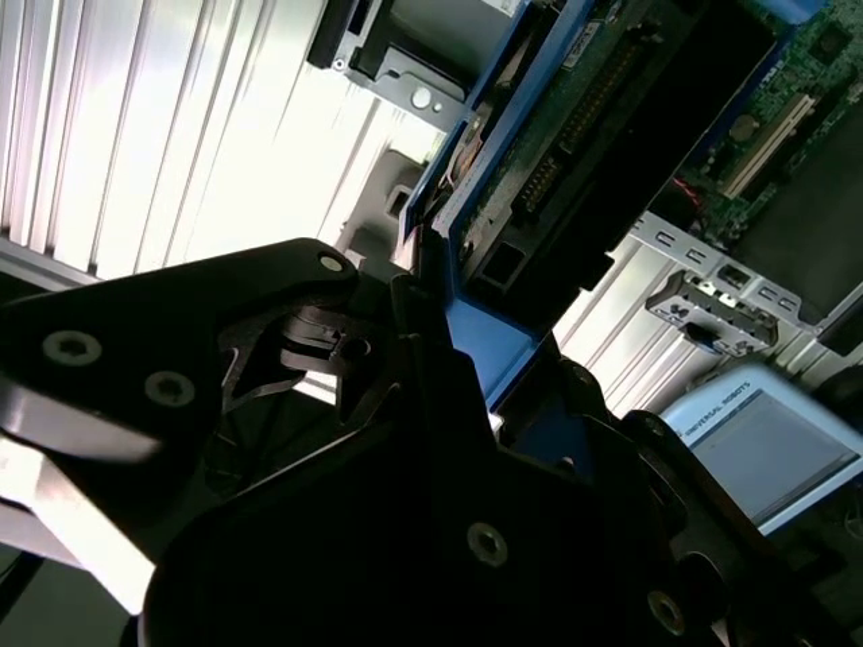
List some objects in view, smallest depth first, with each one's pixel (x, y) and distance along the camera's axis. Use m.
- green circuit board: [593, 50]; 0.119 m
- metal bracket: [422, 58]; 0.260 m
- metal bracket: [730, 276]; 0.303 m
- green circuit board: [816, 80]; 0.392 m

